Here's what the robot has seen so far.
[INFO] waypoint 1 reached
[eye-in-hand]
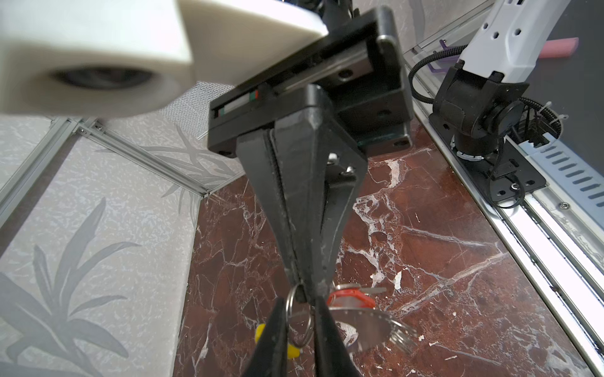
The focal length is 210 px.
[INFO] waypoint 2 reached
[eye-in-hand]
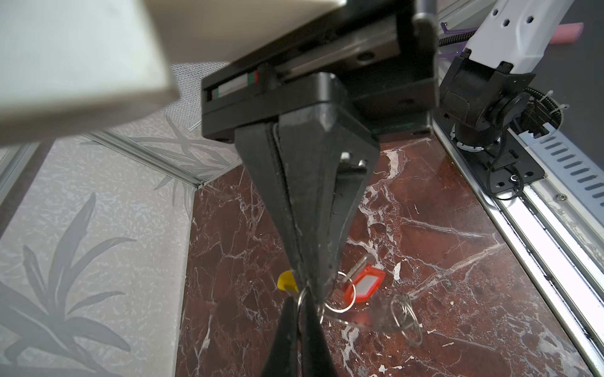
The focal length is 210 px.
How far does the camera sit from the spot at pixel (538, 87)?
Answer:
I'd say 346 mm.
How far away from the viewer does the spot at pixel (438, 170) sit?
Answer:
377 mm, roughly.
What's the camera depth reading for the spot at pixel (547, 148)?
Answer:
About 311 mm from the camera.
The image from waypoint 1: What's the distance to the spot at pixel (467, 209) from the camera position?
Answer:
336 mm from the camera.
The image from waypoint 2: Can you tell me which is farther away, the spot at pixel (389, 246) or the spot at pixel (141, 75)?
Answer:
I think the spot at pixel (389, 246).
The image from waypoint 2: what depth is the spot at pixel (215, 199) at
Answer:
674 mm or so.
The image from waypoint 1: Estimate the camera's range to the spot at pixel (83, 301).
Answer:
Approximately 451 mm.
